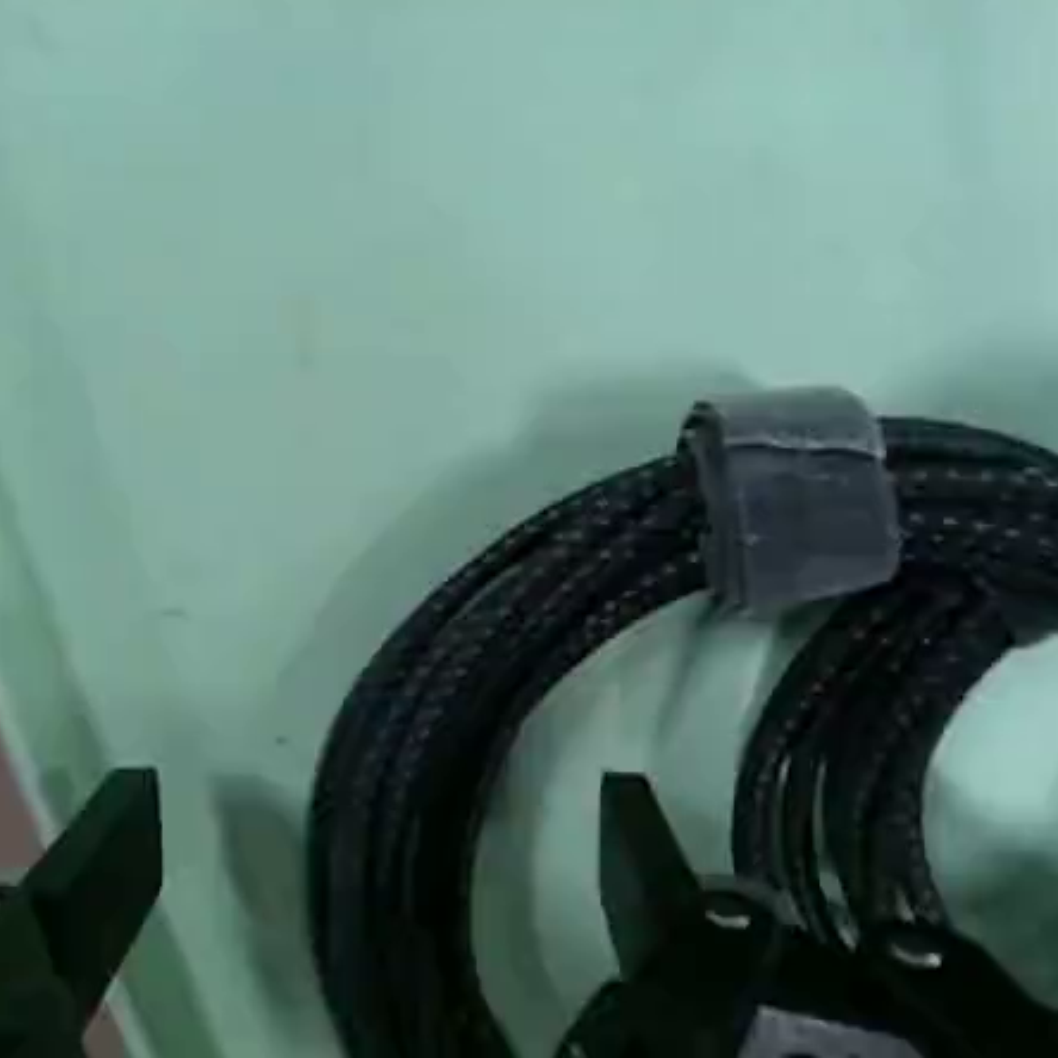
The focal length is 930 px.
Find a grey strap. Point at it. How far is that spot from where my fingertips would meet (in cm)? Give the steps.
Where the fingertips would meet: pixel (384, 799), depth ~ 15.6 cm
Grey strap: pixel (789, 499), depth ~ 12.2 cm
Forward = object depth - fingertip depth = 12.2 - 15.6 = -3.4 cm
Right of the fingertips ~ 5.5 cm
Down from the fingertips ~ -5.1 cm
Straight-line distance = sqrt(forward**2 + right**2 + down**2) = sqrt((-3.4)**2 + 5.5**2 + (-5.1)**2) = 8.2 cm
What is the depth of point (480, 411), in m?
0.150
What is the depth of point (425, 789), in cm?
14.7
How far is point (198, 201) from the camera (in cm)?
14.0
